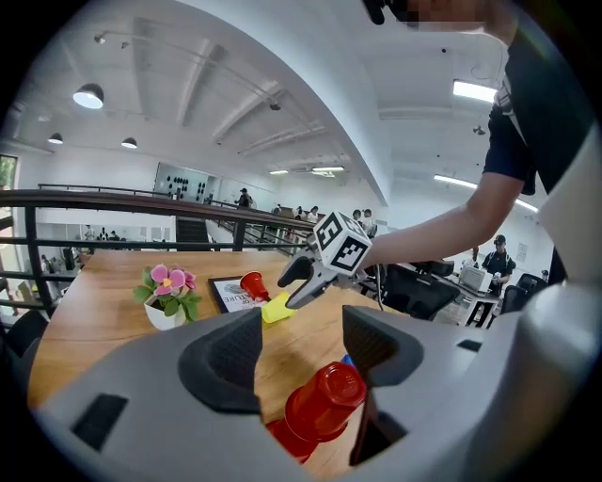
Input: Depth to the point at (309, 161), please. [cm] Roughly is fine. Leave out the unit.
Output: 454
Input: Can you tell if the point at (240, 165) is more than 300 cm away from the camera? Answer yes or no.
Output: yes
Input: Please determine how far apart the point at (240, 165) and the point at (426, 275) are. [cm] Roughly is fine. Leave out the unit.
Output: 642
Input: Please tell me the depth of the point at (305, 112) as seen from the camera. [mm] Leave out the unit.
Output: 2445
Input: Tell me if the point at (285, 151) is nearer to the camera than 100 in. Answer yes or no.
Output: no
